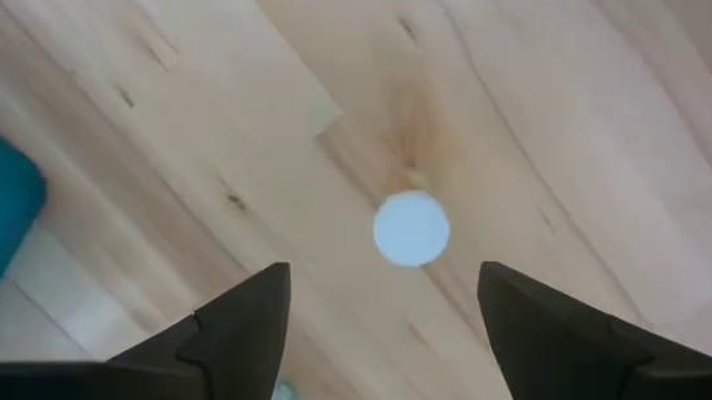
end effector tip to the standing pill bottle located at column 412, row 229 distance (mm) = 38
